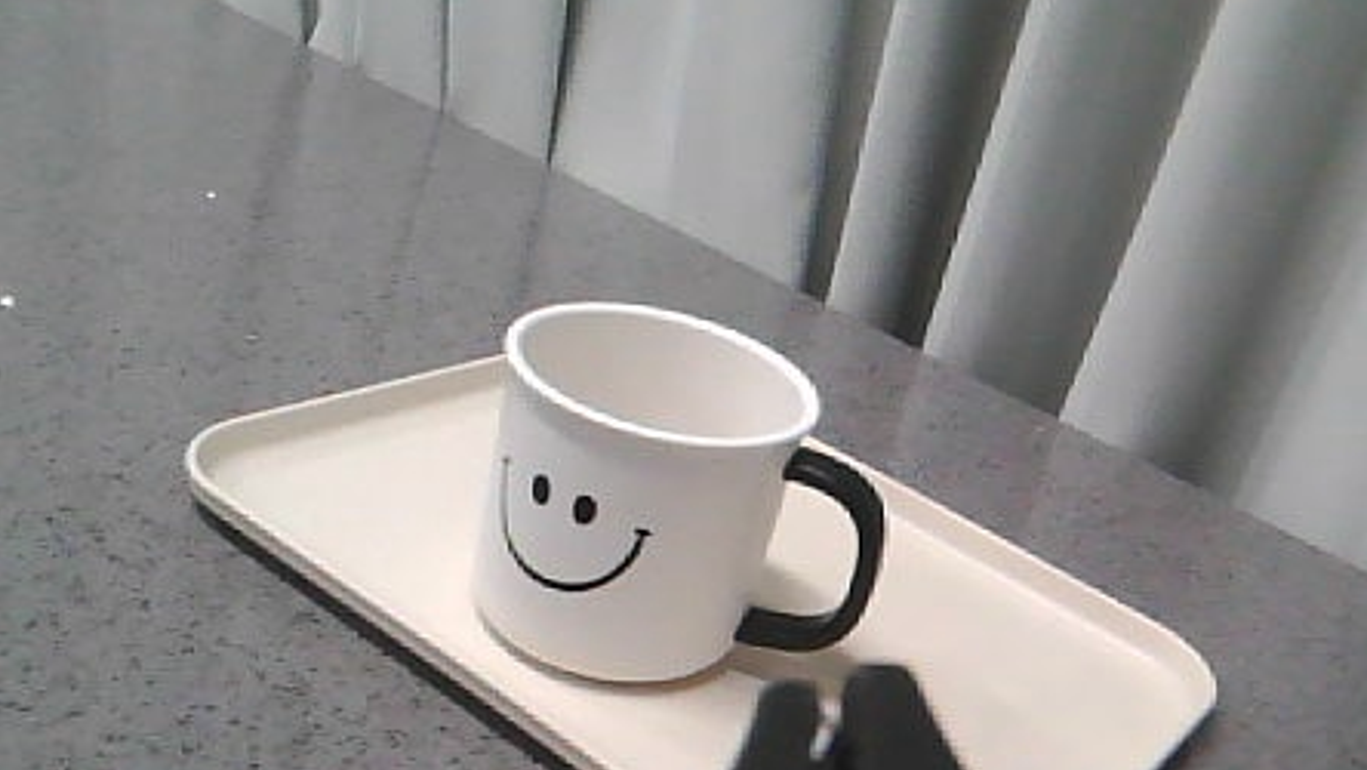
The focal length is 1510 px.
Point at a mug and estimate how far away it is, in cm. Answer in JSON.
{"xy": [666, 500], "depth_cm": 41.5}
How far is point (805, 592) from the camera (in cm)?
52.5
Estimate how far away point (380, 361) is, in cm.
61.6
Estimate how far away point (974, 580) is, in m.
0.564
